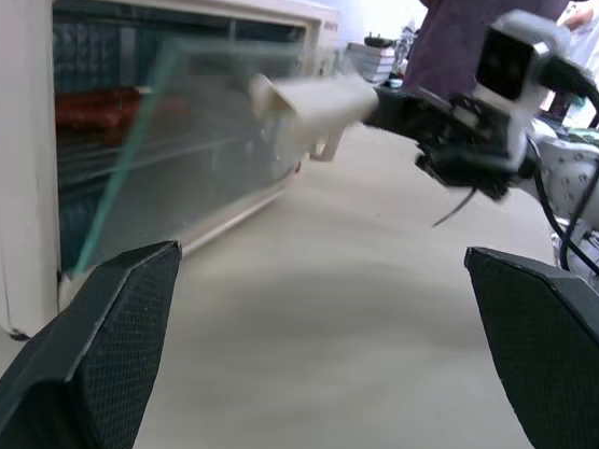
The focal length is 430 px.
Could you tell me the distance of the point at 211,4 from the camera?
240 millimetres

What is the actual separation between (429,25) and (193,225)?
3.102 ft

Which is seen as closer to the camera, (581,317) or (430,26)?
(581,317)

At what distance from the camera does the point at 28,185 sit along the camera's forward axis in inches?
7.36

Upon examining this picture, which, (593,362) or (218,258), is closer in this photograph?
(593,362)

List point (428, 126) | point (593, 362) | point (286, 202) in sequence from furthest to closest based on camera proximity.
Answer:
point (286, 202) → point (428, 126) → point (593, 362)

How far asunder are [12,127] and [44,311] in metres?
0.091

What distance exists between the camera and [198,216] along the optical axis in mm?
319

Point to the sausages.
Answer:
(100, 109)

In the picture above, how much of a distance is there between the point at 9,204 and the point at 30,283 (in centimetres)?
4.1

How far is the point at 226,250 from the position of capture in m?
0.359

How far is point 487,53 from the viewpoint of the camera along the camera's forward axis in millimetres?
294

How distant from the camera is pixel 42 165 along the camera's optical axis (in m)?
0.185

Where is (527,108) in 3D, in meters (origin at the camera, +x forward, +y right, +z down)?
(0.292, 0.156, -0.080)

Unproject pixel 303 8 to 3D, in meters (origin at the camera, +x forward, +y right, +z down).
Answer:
(0.320, 0.003, -0.163)

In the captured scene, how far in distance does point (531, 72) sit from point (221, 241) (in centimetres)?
26.1

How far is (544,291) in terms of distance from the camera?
2.90 inches

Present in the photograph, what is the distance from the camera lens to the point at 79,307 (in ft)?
0.217
